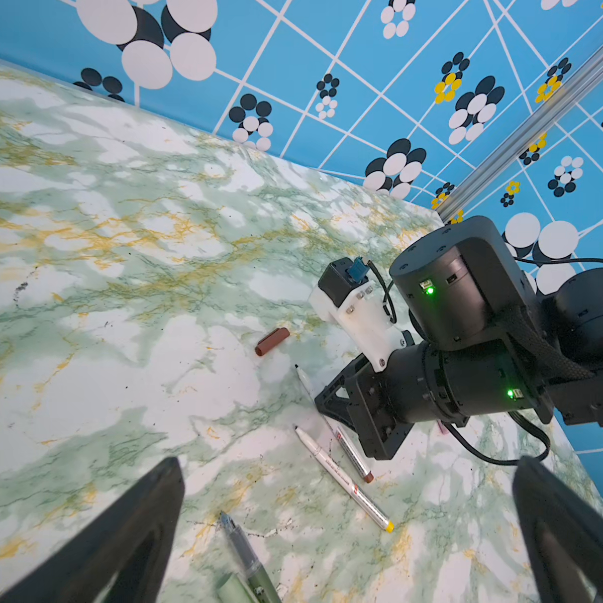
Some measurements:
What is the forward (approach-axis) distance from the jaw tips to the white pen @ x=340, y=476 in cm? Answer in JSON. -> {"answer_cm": 14.6}
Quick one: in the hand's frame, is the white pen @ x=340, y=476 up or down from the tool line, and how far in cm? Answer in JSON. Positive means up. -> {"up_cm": -21.0}
